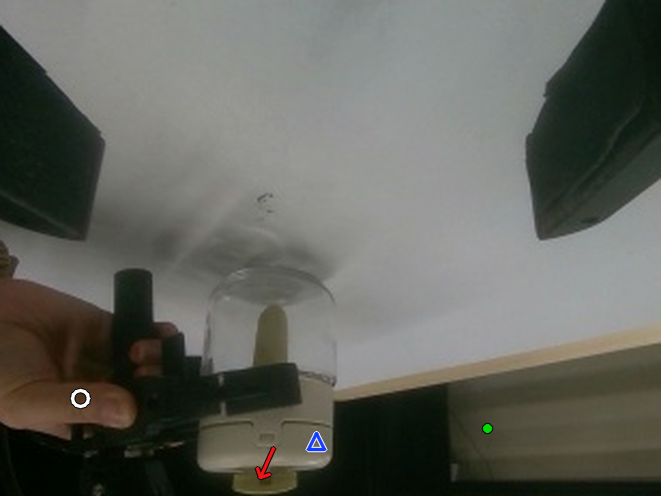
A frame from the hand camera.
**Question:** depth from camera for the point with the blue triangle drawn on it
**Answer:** 26.7 cm

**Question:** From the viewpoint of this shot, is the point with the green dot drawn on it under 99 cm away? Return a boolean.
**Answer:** False

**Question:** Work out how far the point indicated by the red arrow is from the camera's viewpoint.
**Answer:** 26.0 cm

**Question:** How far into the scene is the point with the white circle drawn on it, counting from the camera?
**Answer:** 24.3 cm

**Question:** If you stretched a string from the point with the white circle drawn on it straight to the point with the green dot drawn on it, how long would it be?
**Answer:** 173.6 cm

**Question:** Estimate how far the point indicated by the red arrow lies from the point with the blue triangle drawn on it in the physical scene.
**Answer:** 3.6 cm

